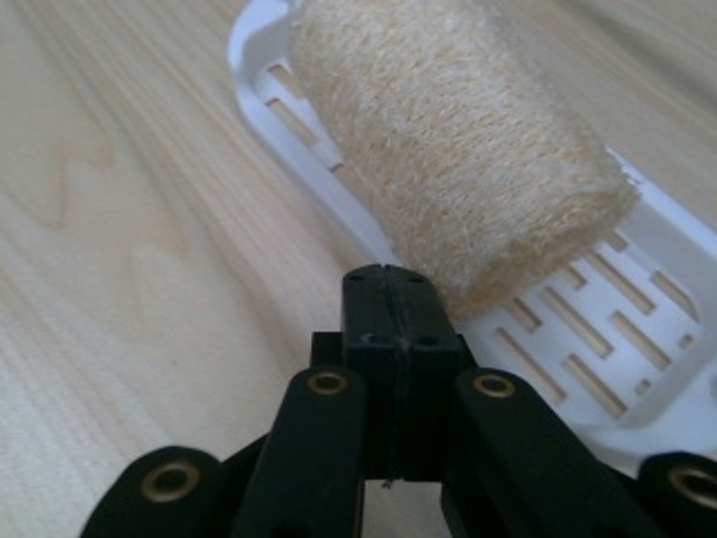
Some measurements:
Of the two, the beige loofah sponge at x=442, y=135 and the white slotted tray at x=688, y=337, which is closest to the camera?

the beige loofah sponge

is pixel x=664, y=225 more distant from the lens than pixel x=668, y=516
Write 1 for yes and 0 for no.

1

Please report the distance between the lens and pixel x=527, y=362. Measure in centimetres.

12.1 centimeters

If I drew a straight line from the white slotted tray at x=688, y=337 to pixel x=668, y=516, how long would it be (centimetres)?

9.0 centimeters

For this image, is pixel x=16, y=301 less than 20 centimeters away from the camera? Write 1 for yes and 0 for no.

1

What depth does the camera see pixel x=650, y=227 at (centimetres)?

13.0 centimeters

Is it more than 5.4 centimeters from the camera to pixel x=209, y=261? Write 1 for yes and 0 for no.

1

